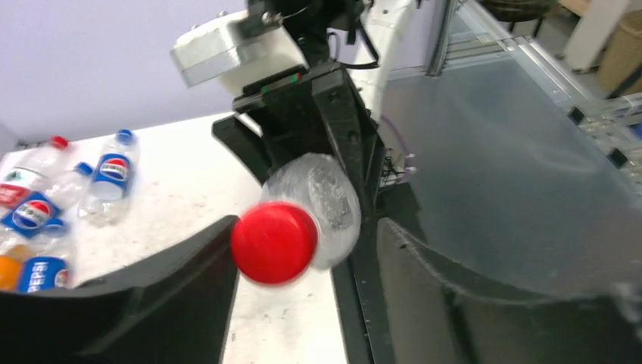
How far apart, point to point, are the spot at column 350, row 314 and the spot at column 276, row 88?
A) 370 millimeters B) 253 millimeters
A
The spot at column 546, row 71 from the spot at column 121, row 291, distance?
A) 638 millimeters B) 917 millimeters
B
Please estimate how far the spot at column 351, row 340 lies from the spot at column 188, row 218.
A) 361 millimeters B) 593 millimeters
A
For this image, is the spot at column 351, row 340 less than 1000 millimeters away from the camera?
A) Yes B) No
A
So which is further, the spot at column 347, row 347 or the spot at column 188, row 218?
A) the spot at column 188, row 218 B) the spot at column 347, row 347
A
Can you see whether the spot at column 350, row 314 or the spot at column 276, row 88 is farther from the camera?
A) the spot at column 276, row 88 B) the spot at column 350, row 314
B
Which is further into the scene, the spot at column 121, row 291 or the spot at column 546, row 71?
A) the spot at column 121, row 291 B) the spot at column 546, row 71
B
